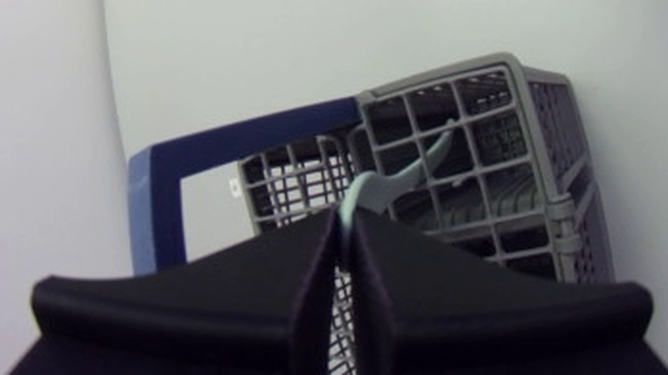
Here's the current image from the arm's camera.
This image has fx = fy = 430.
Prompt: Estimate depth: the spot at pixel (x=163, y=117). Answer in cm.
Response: Somewhere near 50.3 cm.

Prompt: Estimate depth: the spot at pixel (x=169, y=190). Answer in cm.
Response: Somewhere near 10.4 cm.

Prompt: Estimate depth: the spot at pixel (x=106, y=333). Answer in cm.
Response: Somewhere near 4.2 cm.

